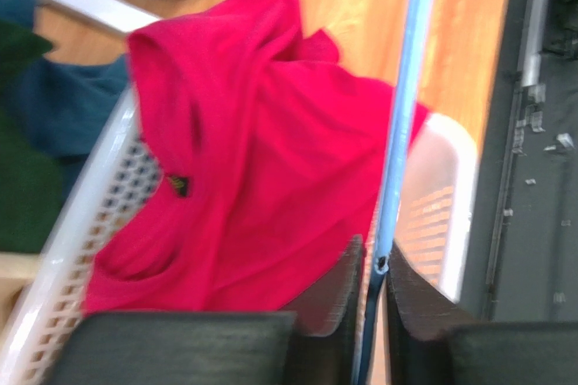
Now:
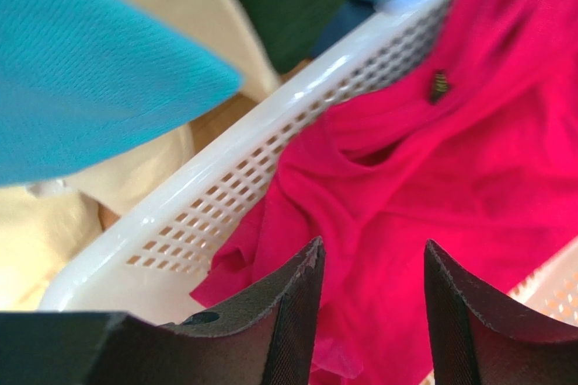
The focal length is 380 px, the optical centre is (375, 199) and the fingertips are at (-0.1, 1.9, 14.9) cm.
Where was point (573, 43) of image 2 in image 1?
[245, 97]
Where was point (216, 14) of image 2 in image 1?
out of view
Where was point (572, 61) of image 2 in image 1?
[259, 105]
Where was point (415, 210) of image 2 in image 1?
[236, 275]
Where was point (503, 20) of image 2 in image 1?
[180, 115]
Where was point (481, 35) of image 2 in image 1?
[174, 134]
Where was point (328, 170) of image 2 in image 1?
[136, 295]
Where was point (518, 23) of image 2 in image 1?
[194, 110]
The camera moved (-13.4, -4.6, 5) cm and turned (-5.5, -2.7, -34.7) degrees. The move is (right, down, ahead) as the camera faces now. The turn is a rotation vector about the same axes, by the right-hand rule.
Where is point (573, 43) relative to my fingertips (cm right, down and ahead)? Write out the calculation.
Same point in image 1: (245, 97)
Lens distortion: small
Corrected for the turn = (245, 97) rotated by (5.5, 2.7, 34.7) degrees = (353, 7)
Parallax in x = 353 - 573 = -220 px
Pixels from centre = 353 - 375 = -22 px
Depth = (focal length * move right - pixels from centre * move ahead) / parallax = (380 * (-13.4) - (-22) * 5) / (-220) = (-5092 - (-110)) / (-220) = -4982 / (-220) = 22.6 cm
Right of the camera ≈ 11.9 cm
Down from the camera ≈ -9.4 cm
Offset = (right, down, depth) - fingertips = (11.9, -9.4, 22.6) - (-0.1, 1.9, 14.9) = (12.0, -11.3, 7.7) cm
Between the fingers? no
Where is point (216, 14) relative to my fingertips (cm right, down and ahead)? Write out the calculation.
Same point in image 1: out of view, so can't triangulate
Depth ≈ 13.6 cm
Right of the camera = (x - centre x) * depth / focal length = (216 - 375) * 13.6 / 380 = -5.7 cm
Down from the camera = (y - centre y) * depth / focal length = (14 - 199) * 13.6 / 380 = -6.6 cm
Offset = (right, down, depth) - fingertips = (-5.7, -6.6, 13.6) - (-0.1, 1.9, 14.9) = (-5.6, -8.5, -1.3) cm
Between the fingers? no
